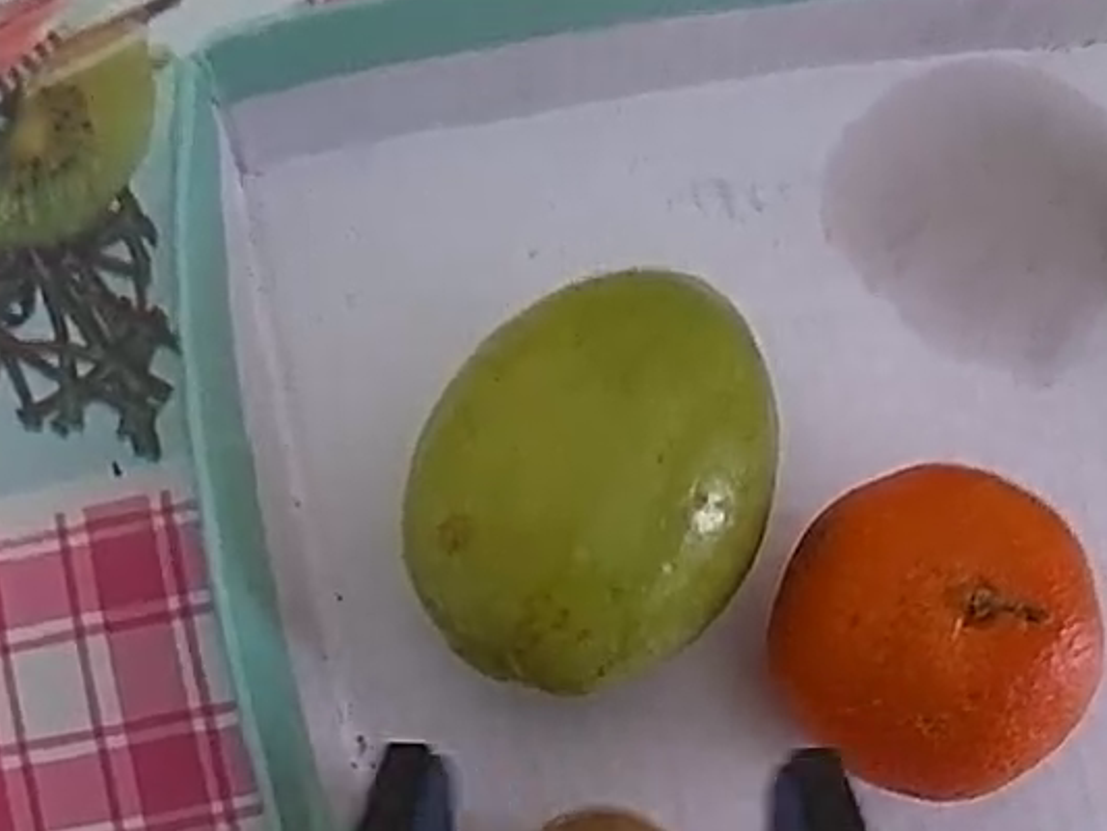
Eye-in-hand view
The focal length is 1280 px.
Q: Could you work out the distance between the orange at pixel (939, 636) and the green fruit at pixel (592, 468), in m? No need to be exact.
A: 0.04 m
Q: Let's figure out how wide the orange at pixel (939, 636) is. (in m) No need to be exact.
A: 0.04 m
Q: What's the green fruit at pixel (592, 468)'s width, in m? No need to be exact.
A: 0.04 m
